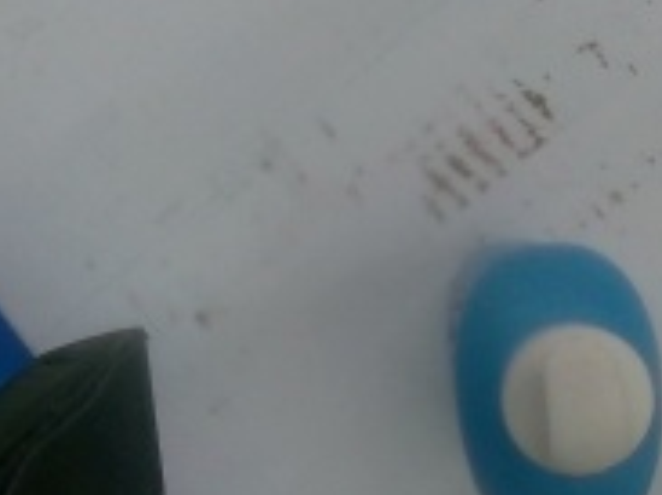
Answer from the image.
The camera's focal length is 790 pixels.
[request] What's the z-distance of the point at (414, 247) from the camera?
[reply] Measured from the camera, the point at (414, 247) is 35.6 centimeters away.
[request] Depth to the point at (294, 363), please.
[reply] The point at (294, 363) sits 36.2 centimeters from the camera.
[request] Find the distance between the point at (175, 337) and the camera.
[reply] From the viewpoint of this photo, the point at (175, 337) is 37.0 centimeters away.
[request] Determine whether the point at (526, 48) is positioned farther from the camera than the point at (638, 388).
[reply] Yep.
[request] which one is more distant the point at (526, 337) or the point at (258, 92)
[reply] Of the point at (526, 337) and the point at (258, 92), the more remote from the camera is the point at (258, 92).
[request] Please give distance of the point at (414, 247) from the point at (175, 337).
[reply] The actual distance between the point at (414, 247) and the point at (175, 337) is close to 11.8 centimeters.
